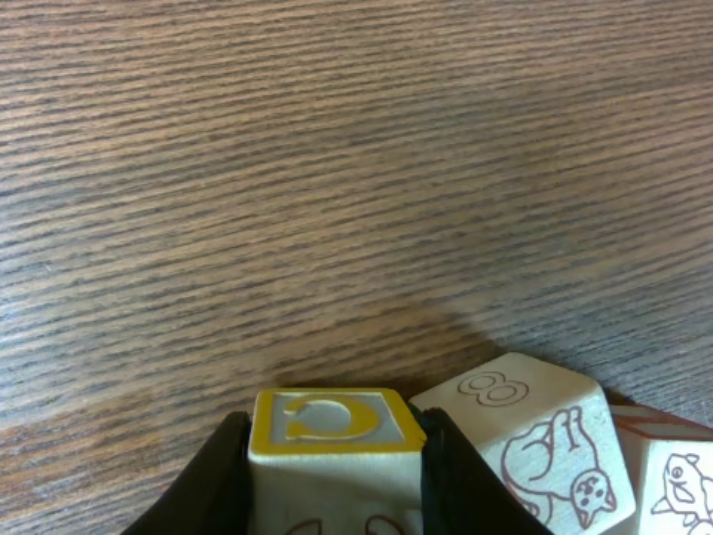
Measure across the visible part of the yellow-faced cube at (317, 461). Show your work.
Actual span ≈ 2.7 cm
Edge pixels: (250, 461), (421, 461)
Apparent span = 421 − 250 = 171 px
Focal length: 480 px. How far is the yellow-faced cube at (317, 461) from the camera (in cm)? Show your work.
Depth = focal length × actual span / apparent span = 480 × 2.7 / 171 = 7.6 cm
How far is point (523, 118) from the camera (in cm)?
12.4
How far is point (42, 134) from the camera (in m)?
0.098
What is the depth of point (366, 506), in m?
0.076
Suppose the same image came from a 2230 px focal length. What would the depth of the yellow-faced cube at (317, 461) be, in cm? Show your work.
Depth = focal length × actual span / apparent span = 2230 × 2.7 / 171 = 35.2 cm
